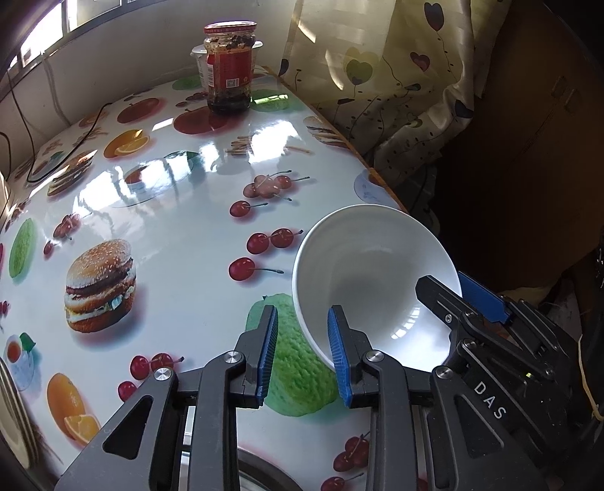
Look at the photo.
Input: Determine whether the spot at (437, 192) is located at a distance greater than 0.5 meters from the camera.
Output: Yes.
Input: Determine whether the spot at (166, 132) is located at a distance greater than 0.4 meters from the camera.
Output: No.
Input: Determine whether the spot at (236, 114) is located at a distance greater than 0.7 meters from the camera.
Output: No.
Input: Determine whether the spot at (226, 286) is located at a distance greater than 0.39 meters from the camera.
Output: No.
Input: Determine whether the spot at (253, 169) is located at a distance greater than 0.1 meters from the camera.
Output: Yes.
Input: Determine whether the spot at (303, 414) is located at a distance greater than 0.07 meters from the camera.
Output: Yes.
